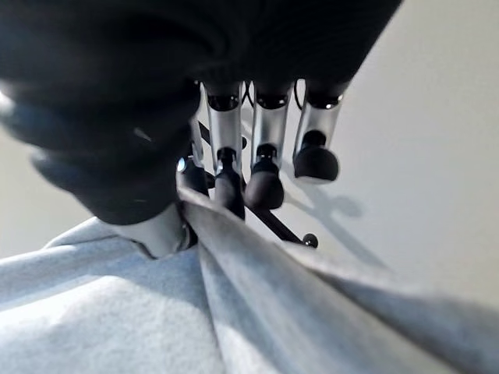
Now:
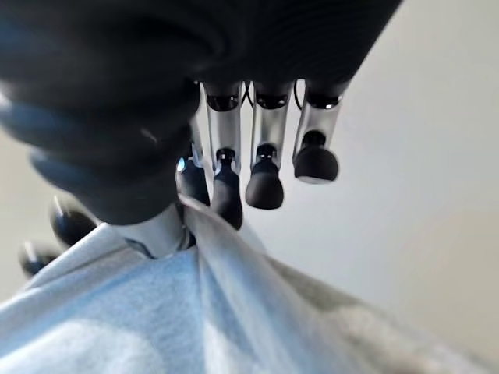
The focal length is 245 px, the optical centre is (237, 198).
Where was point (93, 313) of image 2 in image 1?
hidden
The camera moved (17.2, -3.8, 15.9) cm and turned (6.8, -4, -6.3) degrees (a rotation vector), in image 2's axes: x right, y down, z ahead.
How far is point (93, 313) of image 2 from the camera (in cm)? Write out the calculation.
Same point in image 1: hidden, so can't triangulate
Depth ≈ 10.3 cm
